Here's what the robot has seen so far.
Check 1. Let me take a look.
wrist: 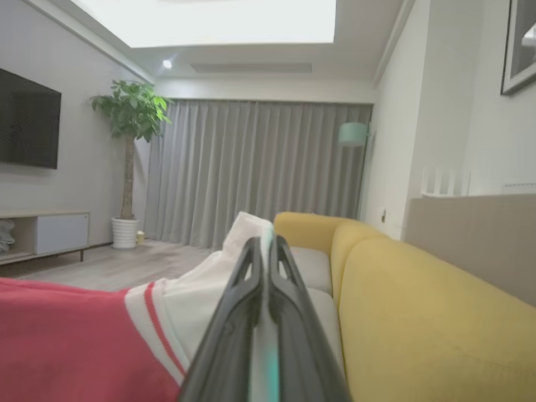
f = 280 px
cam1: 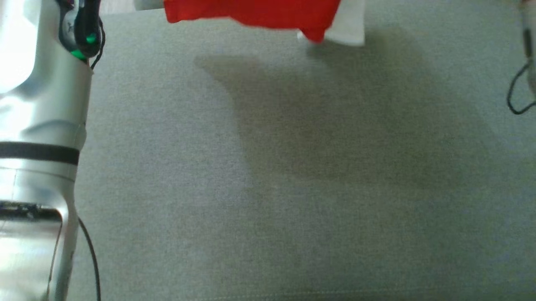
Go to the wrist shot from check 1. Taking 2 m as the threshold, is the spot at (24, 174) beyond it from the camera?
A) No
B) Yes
B
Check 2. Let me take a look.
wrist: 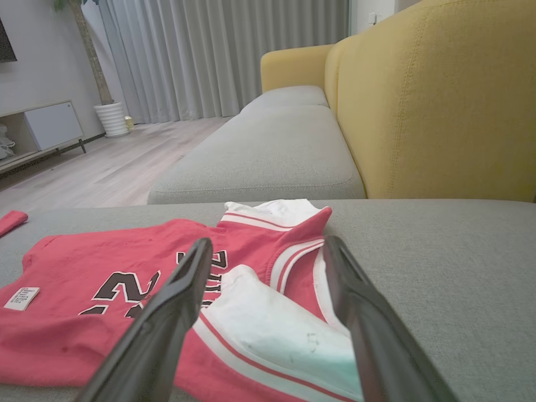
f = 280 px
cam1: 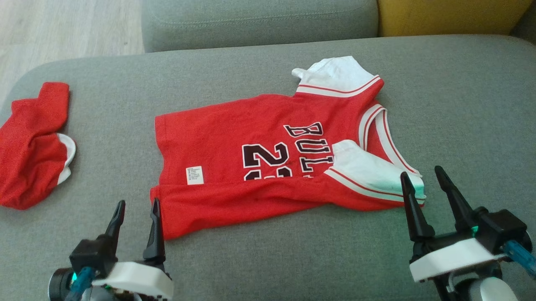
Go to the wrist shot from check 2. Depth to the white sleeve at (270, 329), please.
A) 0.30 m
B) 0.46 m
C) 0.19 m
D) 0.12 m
C
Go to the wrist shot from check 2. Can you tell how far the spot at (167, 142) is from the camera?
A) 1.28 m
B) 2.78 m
B
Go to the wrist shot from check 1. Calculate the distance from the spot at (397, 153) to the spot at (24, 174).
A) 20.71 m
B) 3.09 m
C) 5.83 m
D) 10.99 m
B
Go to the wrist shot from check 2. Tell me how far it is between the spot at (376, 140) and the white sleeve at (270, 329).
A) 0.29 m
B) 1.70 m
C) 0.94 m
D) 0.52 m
D
